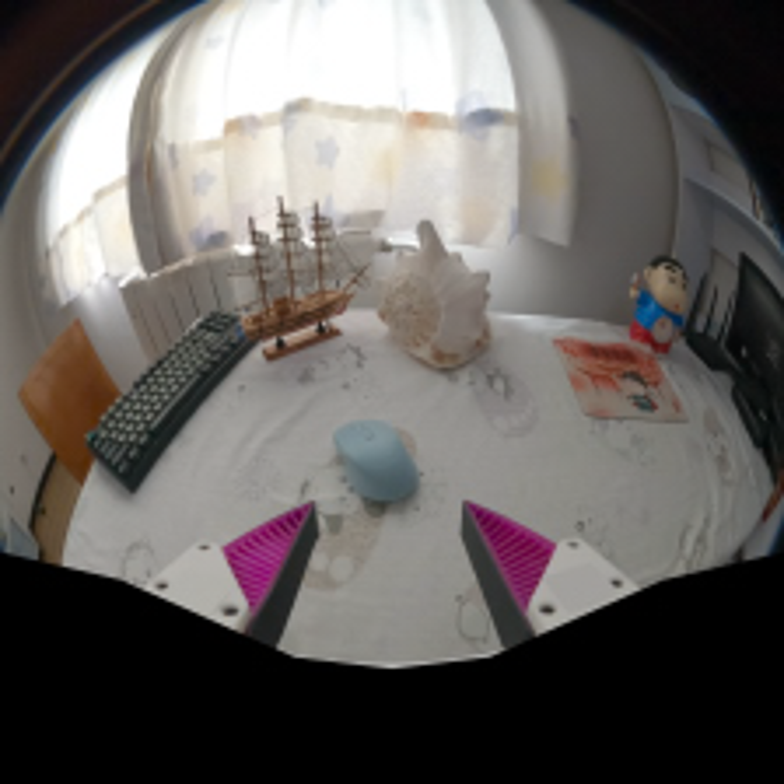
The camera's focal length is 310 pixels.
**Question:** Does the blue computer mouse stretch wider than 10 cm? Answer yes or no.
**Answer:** No

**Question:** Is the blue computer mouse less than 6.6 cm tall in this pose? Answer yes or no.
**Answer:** Yes

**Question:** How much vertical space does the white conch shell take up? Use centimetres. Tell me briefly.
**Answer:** I'd say 15.0 cm.

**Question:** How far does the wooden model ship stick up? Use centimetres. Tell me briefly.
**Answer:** It's 18.9 cm tall.

